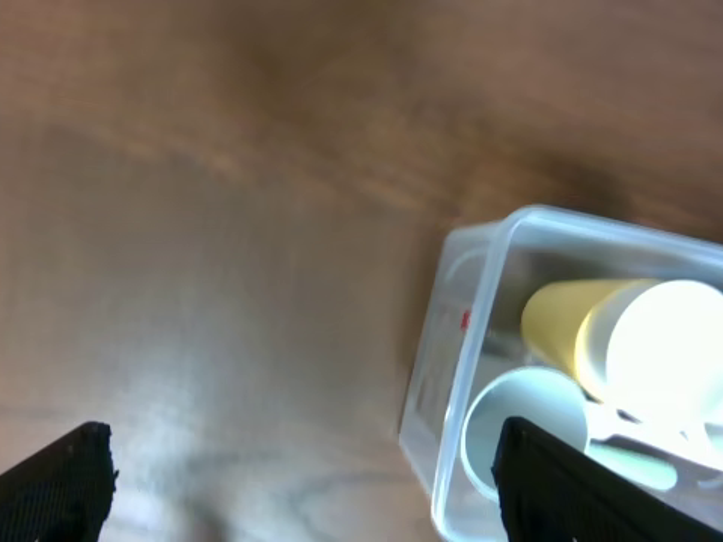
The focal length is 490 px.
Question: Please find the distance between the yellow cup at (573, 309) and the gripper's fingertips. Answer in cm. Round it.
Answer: 26

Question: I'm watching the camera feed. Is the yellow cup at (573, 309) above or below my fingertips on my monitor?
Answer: above

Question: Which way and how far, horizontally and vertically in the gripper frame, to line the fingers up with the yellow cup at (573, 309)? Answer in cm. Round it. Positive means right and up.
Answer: [17, -7]

